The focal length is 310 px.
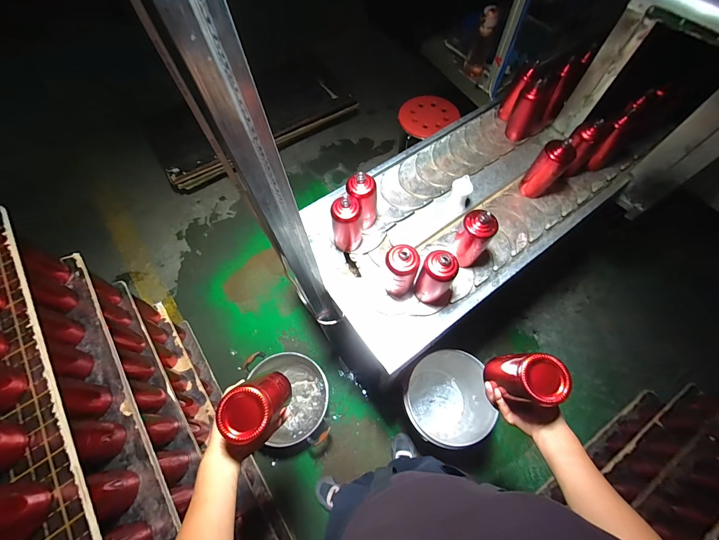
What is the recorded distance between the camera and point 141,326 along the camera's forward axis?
104.7 centimetres

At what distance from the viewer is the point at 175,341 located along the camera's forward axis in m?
1.191

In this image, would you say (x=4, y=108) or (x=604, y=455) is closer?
(x=604, y=455)

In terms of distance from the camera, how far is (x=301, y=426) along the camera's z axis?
1237 millimetres

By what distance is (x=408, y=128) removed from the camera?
5.227ft

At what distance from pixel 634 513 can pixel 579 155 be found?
0.922 meters

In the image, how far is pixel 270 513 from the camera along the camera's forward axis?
3.669 feet

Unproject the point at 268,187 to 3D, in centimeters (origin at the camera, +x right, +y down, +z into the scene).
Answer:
(-13.2, -12.0, 45.4)

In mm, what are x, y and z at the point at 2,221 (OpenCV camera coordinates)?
(-794, -107, 696)

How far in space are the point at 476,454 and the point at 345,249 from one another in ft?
3.552

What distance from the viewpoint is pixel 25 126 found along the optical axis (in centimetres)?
149.3

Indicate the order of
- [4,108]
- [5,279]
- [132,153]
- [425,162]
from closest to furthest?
1. [5,279]
2. [425,162]
3. [4,108]
4. [132,153]

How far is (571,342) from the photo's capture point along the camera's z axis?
146.2 centimetres

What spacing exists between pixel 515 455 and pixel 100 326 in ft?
4.882

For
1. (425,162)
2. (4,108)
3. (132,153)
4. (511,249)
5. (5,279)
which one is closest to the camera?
(5,279)

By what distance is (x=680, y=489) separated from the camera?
80.0cm

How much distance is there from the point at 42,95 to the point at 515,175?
2219 millimetres

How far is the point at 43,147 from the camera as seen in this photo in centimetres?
156.3

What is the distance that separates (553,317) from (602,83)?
1011 mm

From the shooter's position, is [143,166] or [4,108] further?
[143,166]

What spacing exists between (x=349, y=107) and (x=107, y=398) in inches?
75.82

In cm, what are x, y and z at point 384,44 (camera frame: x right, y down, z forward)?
(16.1, -146.7, 203.8)
